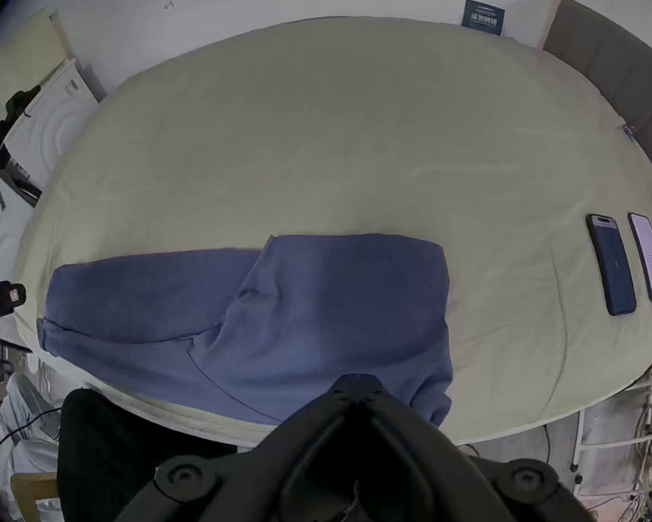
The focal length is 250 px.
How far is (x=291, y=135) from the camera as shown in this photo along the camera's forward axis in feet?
1.05

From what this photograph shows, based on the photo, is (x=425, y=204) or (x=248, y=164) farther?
(x=248, y=164)

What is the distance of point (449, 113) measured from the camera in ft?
1.00

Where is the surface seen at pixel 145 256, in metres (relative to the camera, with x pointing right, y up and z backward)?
(-0.243, 0.007, -0.280)

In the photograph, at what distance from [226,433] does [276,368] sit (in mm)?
117

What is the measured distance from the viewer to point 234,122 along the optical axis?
356mm

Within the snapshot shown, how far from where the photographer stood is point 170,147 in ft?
1.19

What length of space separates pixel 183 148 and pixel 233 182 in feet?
0.53

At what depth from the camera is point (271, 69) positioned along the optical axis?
43.2cm

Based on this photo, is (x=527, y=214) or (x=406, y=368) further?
(x=527, y=214)

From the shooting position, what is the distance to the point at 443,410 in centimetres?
16.0

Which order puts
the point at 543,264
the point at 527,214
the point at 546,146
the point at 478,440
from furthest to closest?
1. the point at 546,146
2. the point at 527,214
3. the point at 543,264
4. the point at 478,440

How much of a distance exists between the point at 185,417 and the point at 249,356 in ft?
0.46

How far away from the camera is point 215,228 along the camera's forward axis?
0.28 meters

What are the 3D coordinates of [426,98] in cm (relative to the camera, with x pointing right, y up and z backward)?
(15.3, 26.5, -32.5)

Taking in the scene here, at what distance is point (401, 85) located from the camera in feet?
1.14

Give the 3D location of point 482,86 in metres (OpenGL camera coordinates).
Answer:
(0.283, 0.339, -0.332)

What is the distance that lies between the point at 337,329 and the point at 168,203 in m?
0.29

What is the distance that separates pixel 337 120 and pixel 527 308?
0.34m

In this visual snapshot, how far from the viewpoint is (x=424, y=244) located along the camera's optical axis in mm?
224

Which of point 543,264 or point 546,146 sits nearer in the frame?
point 543,264

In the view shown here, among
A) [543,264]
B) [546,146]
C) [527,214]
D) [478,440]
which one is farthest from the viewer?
[546,146]

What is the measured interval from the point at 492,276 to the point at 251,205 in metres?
0.28
